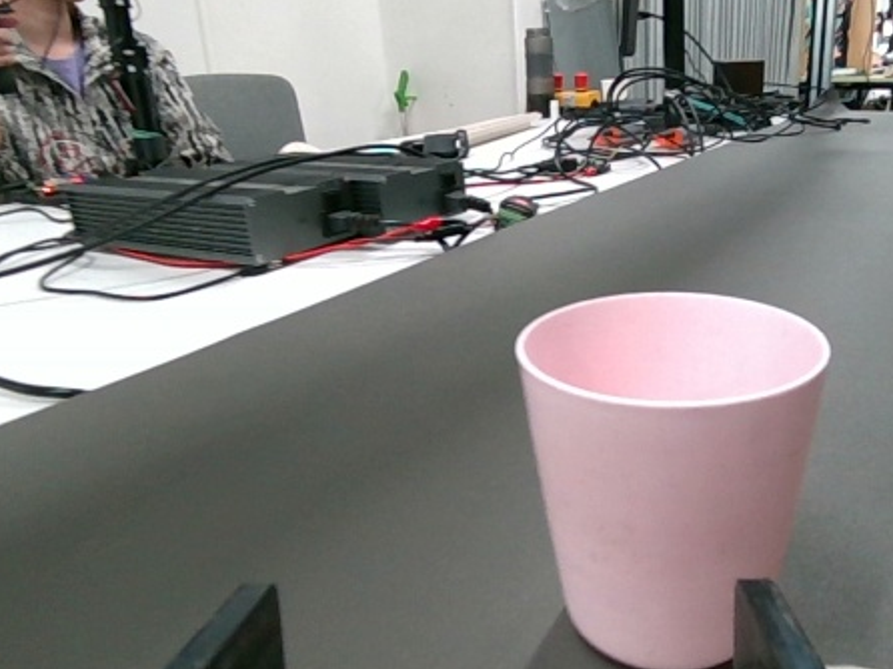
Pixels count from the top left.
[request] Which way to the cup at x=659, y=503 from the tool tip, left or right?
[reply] right
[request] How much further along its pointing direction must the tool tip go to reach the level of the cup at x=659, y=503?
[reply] 0.6 cm
